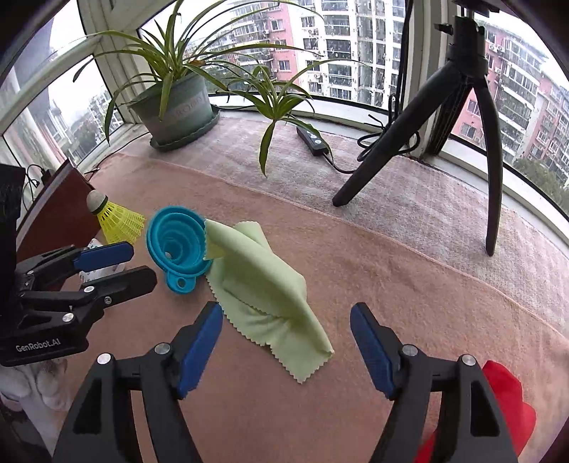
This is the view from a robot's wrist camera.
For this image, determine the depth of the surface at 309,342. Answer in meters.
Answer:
0.139 m
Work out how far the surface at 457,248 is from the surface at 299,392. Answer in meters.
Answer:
0.183 m
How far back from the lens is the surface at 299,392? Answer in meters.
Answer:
0.123 m
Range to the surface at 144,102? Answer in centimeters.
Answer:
23.0 cm
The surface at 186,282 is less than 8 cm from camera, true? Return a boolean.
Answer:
false
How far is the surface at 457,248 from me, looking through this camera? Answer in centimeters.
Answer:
16.0 cm
